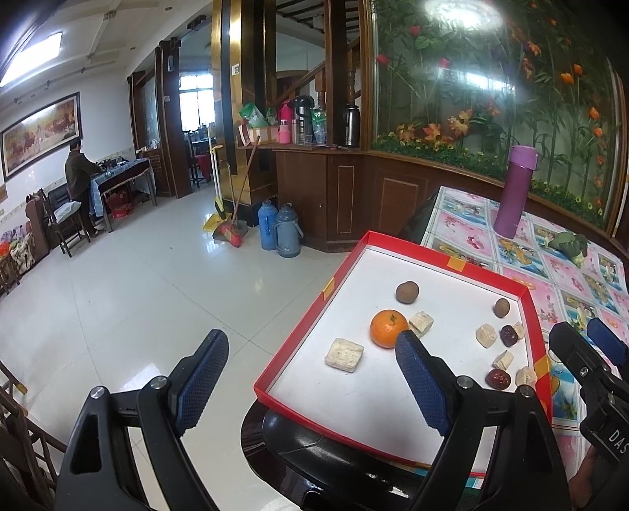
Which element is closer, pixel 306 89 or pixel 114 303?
pixel 114 303

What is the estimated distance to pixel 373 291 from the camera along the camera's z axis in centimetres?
27.3

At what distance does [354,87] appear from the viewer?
1.336m

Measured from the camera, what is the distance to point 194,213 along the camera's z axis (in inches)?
99.78

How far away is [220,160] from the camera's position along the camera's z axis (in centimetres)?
194.2

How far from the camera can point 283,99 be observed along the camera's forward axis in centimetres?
166.8

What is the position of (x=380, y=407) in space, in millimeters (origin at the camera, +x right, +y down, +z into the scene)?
(54, 111, 162)

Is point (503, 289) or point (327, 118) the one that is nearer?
point (503, 289)

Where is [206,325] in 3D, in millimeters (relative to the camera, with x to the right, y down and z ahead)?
(-586, 330, 1233)

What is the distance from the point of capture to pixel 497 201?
3.379 ft

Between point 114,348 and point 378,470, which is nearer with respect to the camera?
point 378,470

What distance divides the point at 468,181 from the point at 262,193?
1653 mm

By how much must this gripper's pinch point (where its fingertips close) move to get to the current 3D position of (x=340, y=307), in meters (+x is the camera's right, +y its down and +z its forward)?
(0.030, 0.008, 0.120)

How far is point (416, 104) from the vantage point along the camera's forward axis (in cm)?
110.2

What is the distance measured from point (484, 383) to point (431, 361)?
163 millimetres

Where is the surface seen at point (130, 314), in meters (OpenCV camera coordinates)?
(-1.200, 0.320, 1.255)

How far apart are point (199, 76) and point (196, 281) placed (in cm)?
453.7

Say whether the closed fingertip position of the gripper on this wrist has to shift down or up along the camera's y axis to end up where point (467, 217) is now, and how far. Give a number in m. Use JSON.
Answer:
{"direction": "up", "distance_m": 0.155}

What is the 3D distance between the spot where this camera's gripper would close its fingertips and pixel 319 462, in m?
0.107

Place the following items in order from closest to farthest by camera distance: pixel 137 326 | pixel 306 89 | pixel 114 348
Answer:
pixel 114 348 → pixel 137 326 → pixel 306 89

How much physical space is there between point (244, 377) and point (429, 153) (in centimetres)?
155.1

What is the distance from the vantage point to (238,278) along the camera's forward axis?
5.129 feet

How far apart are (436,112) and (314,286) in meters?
1.305

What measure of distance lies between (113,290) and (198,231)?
1011 millimetres

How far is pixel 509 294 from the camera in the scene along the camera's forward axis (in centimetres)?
26.0

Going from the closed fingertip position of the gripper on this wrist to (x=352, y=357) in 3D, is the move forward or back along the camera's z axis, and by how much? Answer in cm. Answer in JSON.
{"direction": "forward", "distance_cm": 4.8}

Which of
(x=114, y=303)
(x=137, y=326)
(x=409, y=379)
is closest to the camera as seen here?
(x=409, y=379)
